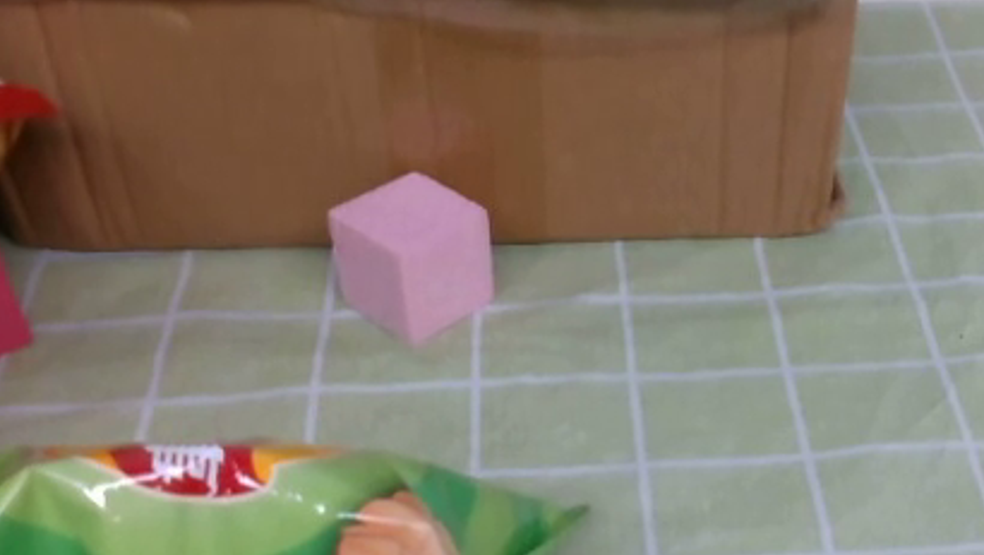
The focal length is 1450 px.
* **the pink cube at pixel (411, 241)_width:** 53 mm
